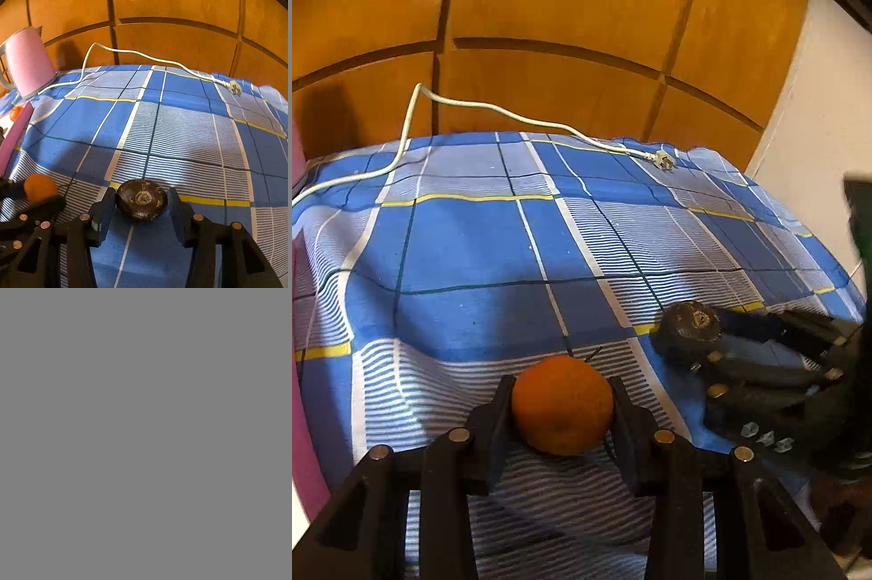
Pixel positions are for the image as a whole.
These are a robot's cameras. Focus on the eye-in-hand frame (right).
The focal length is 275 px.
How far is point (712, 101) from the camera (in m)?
0.389
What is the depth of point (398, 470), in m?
0.061
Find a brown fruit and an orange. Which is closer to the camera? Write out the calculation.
Brown fruit: at (688, 330), depth ≈ 14.8 cm
Orange: at (562, 406), depth ≈ 9.2 cm
Compare the depths: 9.2 < 14.8
Answer: orange
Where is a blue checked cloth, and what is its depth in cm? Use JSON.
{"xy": [482, 250], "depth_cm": 18.5}
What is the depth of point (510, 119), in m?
0.354
